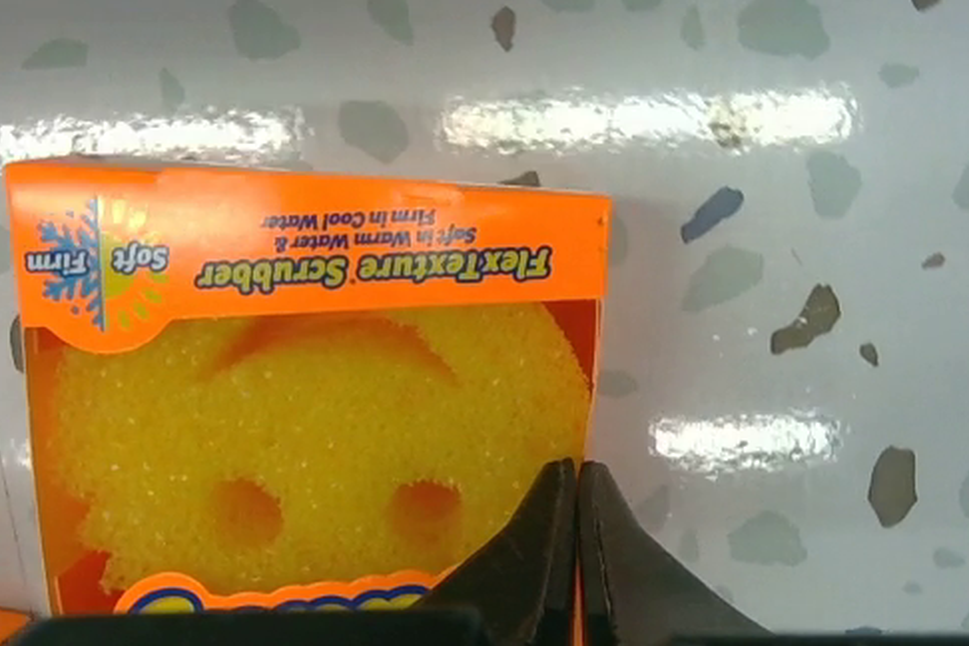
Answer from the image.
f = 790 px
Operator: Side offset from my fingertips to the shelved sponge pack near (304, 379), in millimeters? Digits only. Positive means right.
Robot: -48
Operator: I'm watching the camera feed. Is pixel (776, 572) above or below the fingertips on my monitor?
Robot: below
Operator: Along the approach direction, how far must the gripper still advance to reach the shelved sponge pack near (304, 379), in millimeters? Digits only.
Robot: 7
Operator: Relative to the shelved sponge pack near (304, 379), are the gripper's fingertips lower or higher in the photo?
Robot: lower
